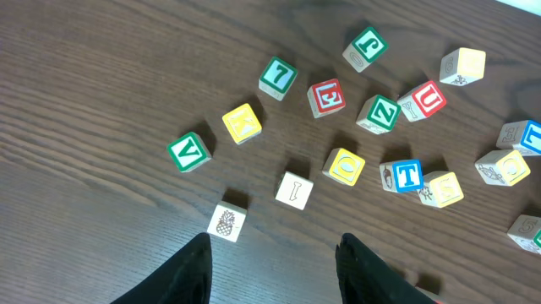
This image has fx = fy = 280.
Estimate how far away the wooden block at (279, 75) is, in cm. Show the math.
Physical span: about 3.7 cm
Edge pixels: (267, 94), (287, 63)
Span in the image = sqrt((287 - 267)^2 + (94 - 63)^2) = 37 px
Depth = focal length * physical span / span in the image = 280 * 3.7 / 37 = 28.0 cm
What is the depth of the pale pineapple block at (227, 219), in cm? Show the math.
Physical span: about 3.2 cm
Edge pixels: (221, 236), (233, 205)
Span in the image = sqrt((233 - 221)^2 + (236 - 205)^2) = 33 px
Depth = focal length * physical span / span in the image = 280 * 3.2 / 33 = 27.2 cm
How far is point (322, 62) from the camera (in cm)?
31.2
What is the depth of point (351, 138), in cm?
31.0
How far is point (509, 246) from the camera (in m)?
0.315
